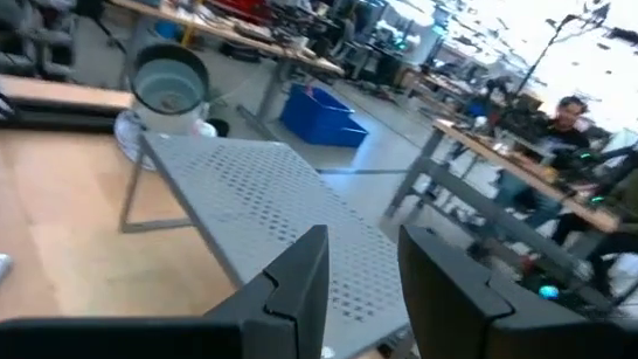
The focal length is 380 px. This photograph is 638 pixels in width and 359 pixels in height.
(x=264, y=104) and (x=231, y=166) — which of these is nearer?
(x=231, y=166)

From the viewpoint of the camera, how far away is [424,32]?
189.35 inches

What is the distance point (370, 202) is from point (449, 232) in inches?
24.99

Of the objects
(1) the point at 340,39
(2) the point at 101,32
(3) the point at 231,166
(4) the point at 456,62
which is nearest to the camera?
(3) the point at 231,166

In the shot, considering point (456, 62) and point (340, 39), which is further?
point (340, 39)

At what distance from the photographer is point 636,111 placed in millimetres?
2986

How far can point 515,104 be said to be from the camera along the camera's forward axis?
2.733 meters

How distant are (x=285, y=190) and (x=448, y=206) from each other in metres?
2.730

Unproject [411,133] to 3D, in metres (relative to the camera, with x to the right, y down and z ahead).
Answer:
(1.188, -0.583, 4.793)

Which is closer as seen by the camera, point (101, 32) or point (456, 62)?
point (101, 32)

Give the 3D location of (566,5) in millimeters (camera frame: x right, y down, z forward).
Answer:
(2595, -1828, 3849)

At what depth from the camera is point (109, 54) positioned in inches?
118.04

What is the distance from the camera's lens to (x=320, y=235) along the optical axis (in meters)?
0.095

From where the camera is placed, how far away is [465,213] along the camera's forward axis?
9.513ft

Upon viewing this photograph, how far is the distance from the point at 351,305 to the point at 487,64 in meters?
4.847

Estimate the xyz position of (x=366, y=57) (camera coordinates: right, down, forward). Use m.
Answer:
(0.640, -1.641, 5.056)

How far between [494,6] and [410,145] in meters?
1.897

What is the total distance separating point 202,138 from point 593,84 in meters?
3.700

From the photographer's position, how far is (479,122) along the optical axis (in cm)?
262.3

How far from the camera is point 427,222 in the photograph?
2909mm

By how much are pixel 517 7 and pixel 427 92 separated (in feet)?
4.453

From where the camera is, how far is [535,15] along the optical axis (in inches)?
161.40

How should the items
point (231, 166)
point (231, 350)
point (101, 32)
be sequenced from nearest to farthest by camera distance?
point (231, 350), point (231, 166), point (101, 32)
